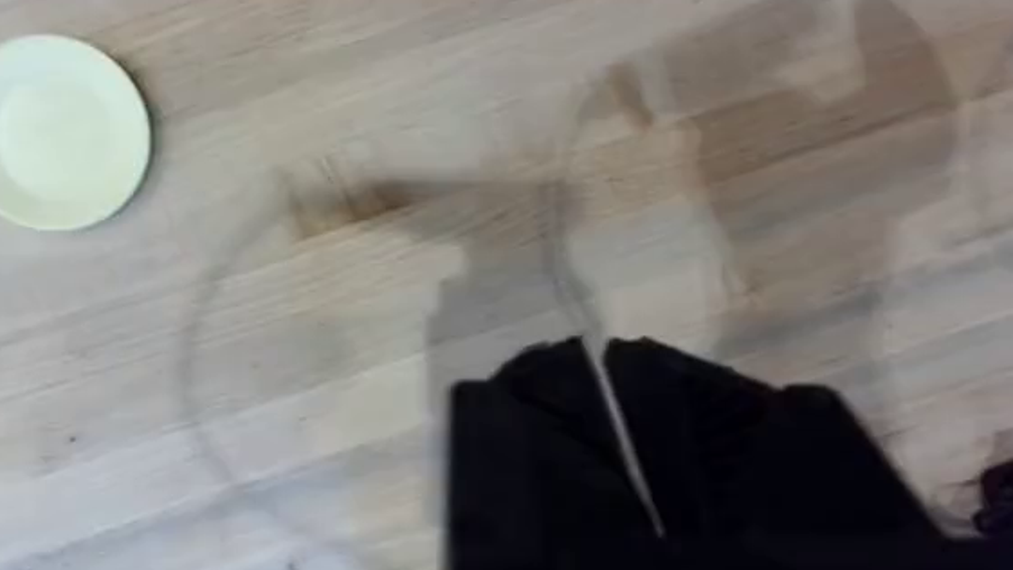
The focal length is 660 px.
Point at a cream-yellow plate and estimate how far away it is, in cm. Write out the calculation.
Location: (51, 130)
Endpoints: (53, 35), (53, 231)
Apparent size = 231 - 35 = 196 px
Real size ≈ 11.7 cm
Distance = focal length × real size / apparent size = 660 × 11.7 / 196 = 39.4 cm
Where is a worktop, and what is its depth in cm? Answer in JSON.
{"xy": [417, 139], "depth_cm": 41.2}
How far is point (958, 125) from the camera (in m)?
0.429
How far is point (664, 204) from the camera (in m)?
0.423
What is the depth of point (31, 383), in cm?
41.2
